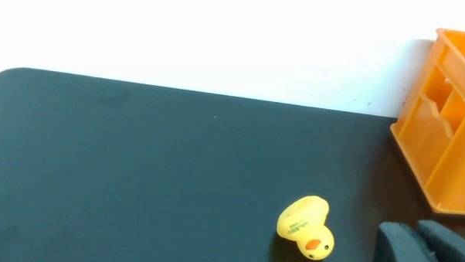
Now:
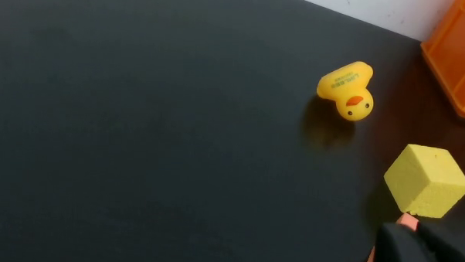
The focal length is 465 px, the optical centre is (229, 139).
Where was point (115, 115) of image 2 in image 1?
out of view
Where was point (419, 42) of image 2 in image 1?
[390, 122]
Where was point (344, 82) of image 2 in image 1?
[298, 228]
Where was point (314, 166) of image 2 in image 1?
out of view
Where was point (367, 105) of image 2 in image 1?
[326, 247]
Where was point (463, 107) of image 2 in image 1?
[436, 205]
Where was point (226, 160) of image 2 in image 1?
out of view
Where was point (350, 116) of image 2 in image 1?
[312, 258]
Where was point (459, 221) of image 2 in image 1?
out of view
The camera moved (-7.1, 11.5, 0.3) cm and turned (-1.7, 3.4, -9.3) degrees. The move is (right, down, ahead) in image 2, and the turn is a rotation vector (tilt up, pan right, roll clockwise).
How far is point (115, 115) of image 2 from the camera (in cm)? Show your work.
Match in image 1: out of view, so can't triangulate
Depth ≈ 31.2 cm
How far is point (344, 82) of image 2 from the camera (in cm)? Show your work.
Match in image 1: (298, 228)
Lens distortion: small
With the camera's turn undone = (298, 228) rotated by (1.7, -3.4, 9.3) degrees = (256, 221)
Shift in y = 221 - 82 = 139 px
Pixels from centre = 221 - 139 = 82 px
Depth = (focal length * move down - pixels from centre * move ahead) / shift = (465 * 11.5 - 82 * 0.3) / 139 = (5347.5 - 24.6) / 139 = 5322.9 / 139 = 38.3 cm
